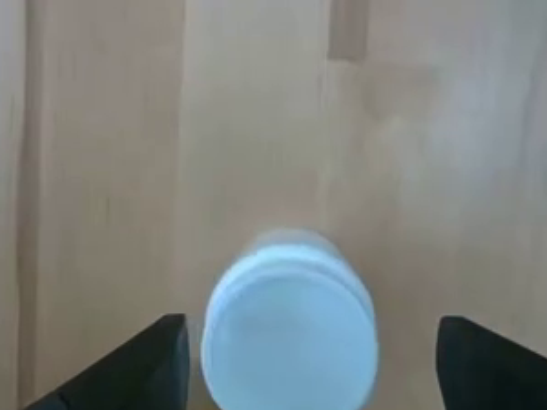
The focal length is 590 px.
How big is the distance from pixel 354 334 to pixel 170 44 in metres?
0.112

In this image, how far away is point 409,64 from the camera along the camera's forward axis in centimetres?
18.2

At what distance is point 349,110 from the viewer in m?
0.183

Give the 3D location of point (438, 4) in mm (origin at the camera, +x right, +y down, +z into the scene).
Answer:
(49, -60, 181)

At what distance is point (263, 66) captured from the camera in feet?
0.603

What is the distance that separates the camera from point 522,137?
0.182 m

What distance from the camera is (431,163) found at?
0.183 m

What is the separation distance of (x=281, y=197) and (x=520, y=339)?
8.8cm

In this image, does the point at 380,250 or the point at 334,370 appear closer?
the point at 334,370

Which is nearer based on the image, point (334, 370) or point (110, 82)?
point (334, 370)

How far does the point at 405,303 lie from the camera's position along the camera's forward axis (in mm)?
185

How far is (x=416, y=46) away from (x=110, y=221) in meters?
0.109

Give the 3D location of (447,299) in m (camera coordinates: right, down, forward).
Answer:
(0.055, 0.030, 0.185)

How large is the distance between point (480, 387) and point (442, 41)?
0.123m

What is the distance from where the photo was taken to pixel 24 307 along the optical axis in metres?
0.189

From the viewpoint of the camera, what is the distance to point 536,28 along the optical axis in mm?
181

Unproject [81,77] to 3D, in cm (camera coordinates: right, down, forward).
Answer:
(-6.0, -4.0, 18.6)

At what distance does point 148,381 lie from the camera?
77mm

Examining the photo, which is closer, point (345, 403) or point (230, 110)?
point (345, 403)

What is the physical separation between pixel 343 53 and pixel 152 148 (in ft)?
0.216

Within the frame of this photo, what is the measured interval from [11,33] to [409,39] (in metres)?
0.123
